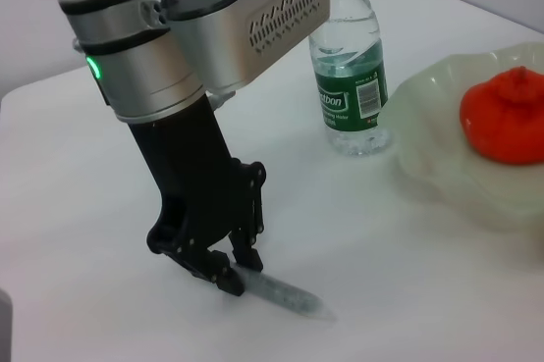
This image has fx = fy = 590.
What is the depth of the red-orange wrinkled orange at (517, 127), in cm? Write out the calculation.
Physical size ≈ 7.5 cm
Opposite edges: (517, 67), (517, 164)
Apparent size = 164 - 67 = 97 px
Distance from the camera = focal length × physical size / apparent size = 590 × 7.5 / 97 = 45.6 cm
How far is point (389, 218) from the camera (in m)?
0.453
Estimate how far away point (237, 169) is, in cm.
37.1
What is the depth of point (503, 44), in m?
0.665
